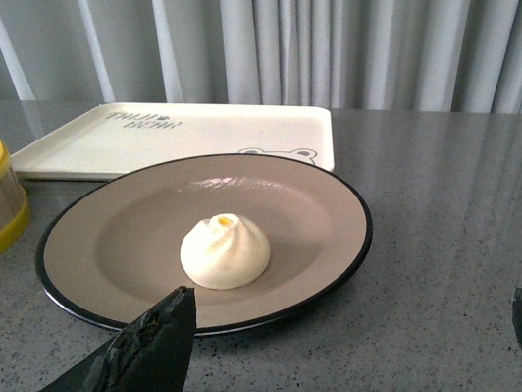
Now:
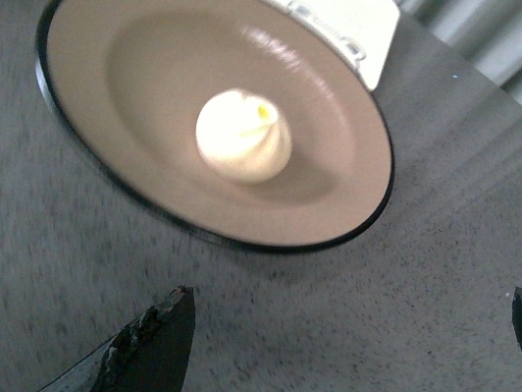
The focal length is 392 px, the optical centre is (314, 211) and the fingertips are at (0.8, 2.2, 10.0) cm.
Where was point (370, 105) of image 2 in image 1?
[325, 176]
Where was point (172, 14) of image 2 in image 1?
[138, 201]
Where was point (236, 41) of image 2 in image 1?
[197, 194]
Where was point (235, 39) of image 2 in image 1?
[195, 194]
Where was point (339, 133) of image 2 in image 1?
[309, 210]
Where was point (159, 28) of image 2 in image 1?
[132, 214]
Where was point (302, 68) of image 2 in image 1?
[258, 183]
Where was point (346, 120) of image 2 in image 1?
[311, 197]
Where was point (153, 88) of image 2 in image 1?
[141, 258]
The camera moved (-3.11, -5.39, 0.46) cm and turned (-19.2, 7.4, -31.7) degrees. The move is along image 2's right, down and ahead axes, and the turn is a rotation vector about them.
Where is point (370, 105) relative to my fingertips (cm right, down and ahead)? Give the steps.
In image 1: (325, 176)
Lens distortion: small
Corrected for the turn = (325, 176) rotated by (19.2, -7.4, 31.7) degrees = (331, 39)
Disparity in y = 39 - 105 = -66 px
Pixels from centre = 39 - 211 = -172 px
Depth = (focal length * move down - pixels from centre * move ahead) / disparity = (392 * (-5.39) - (-172) * 0.46) / (-66) = (-2112.88 - (-79.12)) / (-66) = -2033.76 / (-66) = 30.8 cm
Right of the camera = (x - centre x) * depth / focal length = (370 - 314) * 30.8 / 392 = 4.4 cm
Down from the camera = (y - centre y) * depth / focal length = (105 - 211) * 30.8 / 392 = -8.3 cm
From the fingertips = (right, down, depth) - fingertips = (4.4, -8.3, 30.8) - (0.8, 2.2, 10.0) = (3.6, -10.5, 20.8) cm
Would the fingertips close on that exact spot? no
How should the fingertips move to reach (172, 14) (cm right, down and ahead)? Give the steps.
In image 1: (138, 201)
Lens distortion: small
Corrected for the turn = (138, 201) rotated by (19.2, -7.4, 31.7) degrees = (128, -64)
Disparity in y = -64 - 14 = -78 px
Pixels from centre = -64 - 211 = -275 px
Depth = (focal length * move down - pixels from centre * move ahead) / disparity = (392 * (-5.39) - (-275) * 0.46) / (-78) = (-2112.88 - (-126.5)) / (-78) = -1986.38 / (-78) = 25.5 cm
Right of the camera ≈ -9.3 cm
Down from the camera ≈ -13.0 cm
From the fingertips = (right, down, depth) - fingertips = (-9.3, -13.0, 25.5) - (0.8, 2.2, 10.0) = (-10.1, -15.2, 15.5) cm
Would the fingertips close on that exact spot? no
